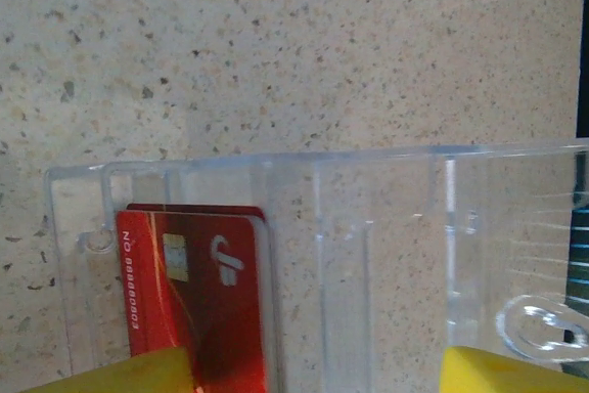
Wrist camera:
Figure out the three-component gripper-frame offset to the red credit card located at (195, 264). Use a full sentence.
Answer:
The TCP reaches the red credit card located at (195, 264) after a tool-frame translation of 2.5 centimeters left, 2.6 centimeters up and 0.2 centimeters forward.
